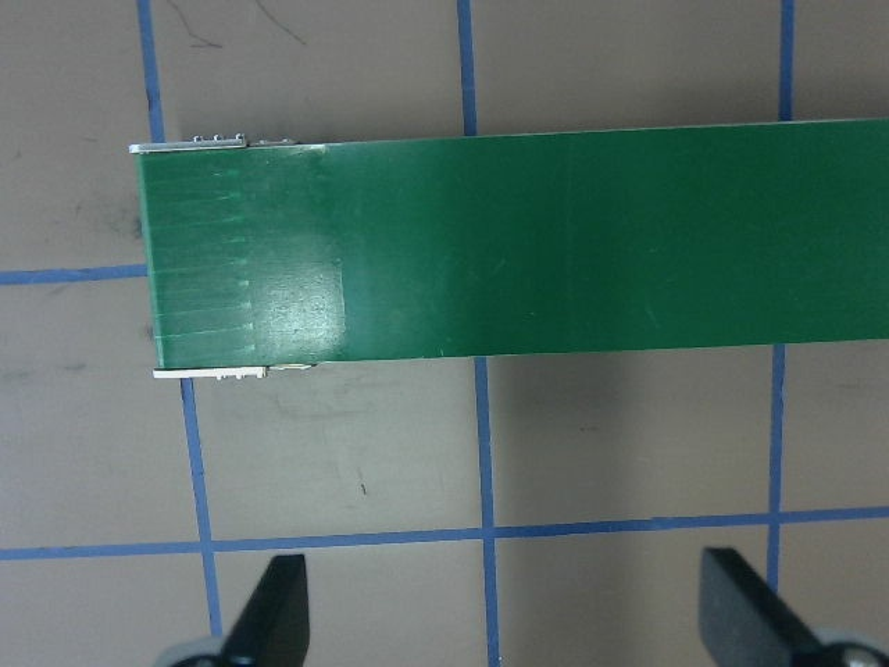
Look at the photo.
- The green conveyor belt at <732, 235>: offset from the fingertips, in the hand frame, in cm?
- Right 18.0cm, then up 9.6cm, then forward 28.6cm
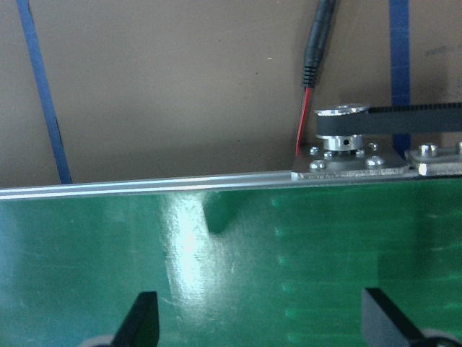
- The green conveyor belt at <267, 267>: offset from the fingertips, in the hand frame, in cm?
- Right 0.5cm, then up 1.3cm, then forward 0.4cm
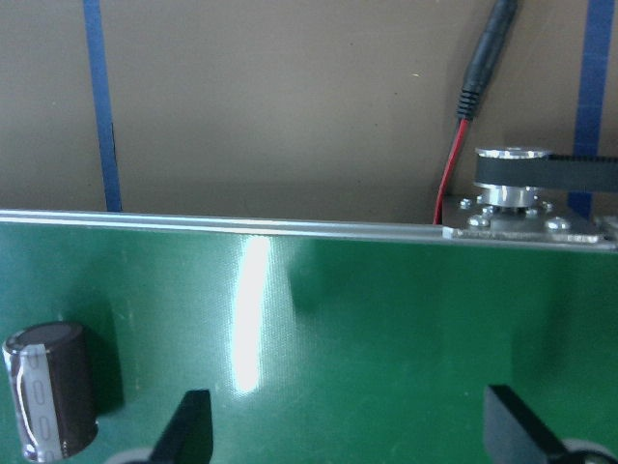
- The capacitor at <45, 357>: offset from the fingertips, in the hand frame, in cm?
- Left 11.8cm, then up 0.7cm, then forward 1.9cm
